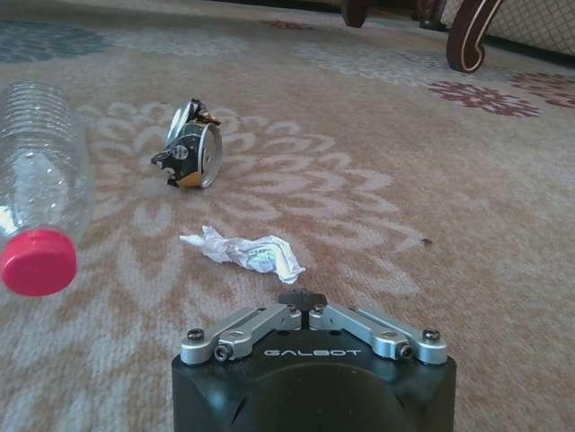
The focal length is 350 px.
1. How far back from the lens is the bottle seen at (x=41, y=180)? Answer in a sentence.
The bottle seen at (x=41, y=180) sits 200 millimeters from the camera.
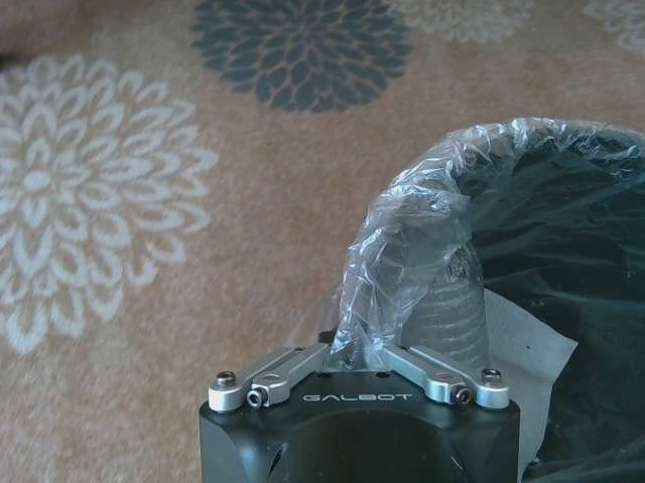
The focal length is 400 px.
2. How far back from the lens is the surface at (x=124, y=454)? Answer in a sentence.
The surface at (x=124, y=454) sits 393 millimeters from the camera.
